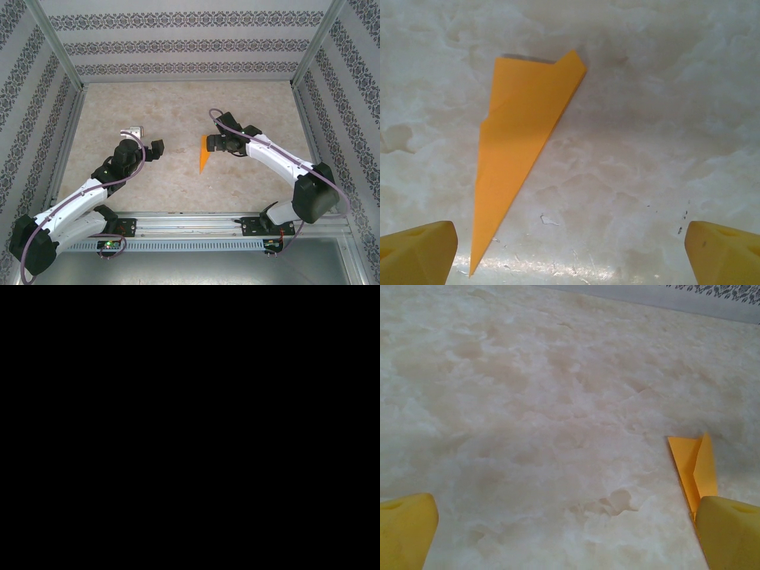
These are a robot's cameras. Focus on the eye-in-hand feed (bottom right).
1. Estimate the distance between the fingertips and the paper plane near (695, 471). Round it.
28 cm
